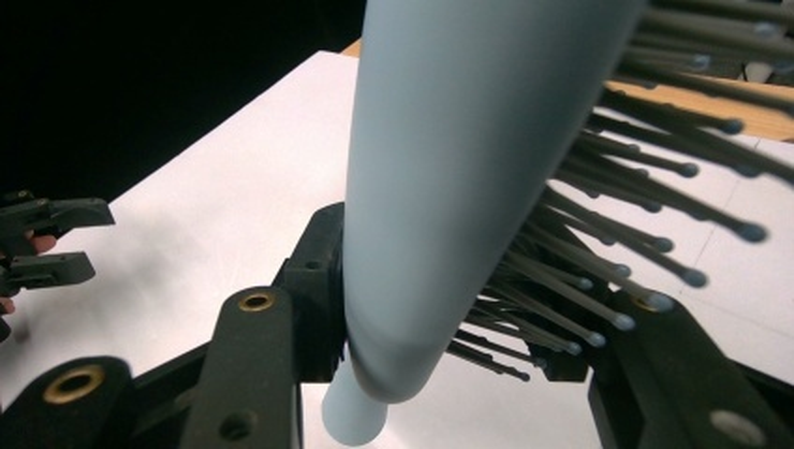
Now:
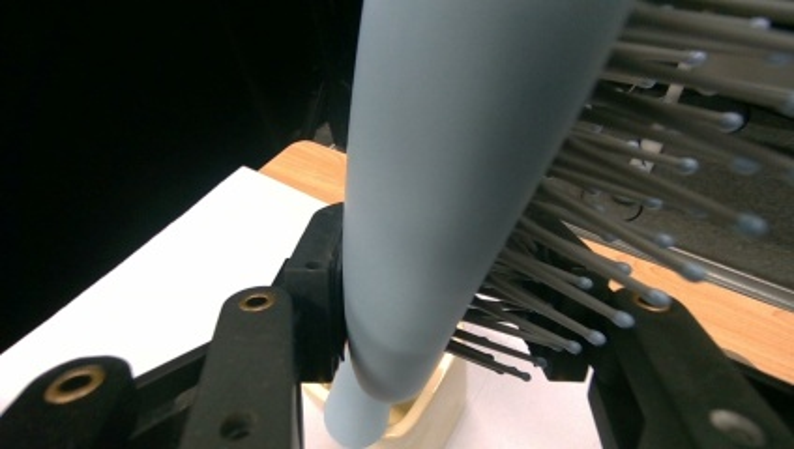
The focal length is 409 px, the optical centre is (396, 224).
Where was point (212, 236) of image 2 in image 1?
[295, 98]
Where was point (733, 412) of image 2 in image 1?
on the gripper
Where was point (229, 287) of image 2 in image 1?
[310, 128]
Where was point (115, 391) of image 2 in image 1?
on the gripper
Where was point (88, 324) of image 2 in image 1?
[198, 161]
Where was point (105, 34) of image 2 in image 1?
out of view
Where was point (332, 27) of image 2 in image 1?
out of view
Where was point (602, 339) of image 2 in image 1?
on the gripper
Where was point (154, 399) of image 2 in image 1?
on the gripper
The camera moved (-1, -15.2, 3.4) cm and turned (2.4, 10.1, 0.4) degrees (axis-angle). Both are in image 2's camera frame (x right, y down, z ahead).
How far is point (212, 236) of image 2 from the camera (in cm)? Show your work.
In image 1: (295, 98)
Lens distortion: small
Corrected for the turn = (295, 98) rotated by (-2.4, -10.1, -0.4) degrees = (215, 110)
Shift in y = 110 − 236 = -126 px
Pixels from centre = 110 − 224 = -114 px
Depth = (focal length × move down − pixels from centre × move ahead) ÷ shift = (409 × (-15.2) − (-114) × 3.4) ÷ (-126) = (-6216.8 − (-387.6)) ÷ (-126) = -5829.2 ÷ (-126) = 46.3 cm
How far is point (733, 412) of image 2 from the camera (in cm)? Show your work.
In image 1: it moves with the camera, so can't triangulate
Depth by eye ≈ 5.1 cm
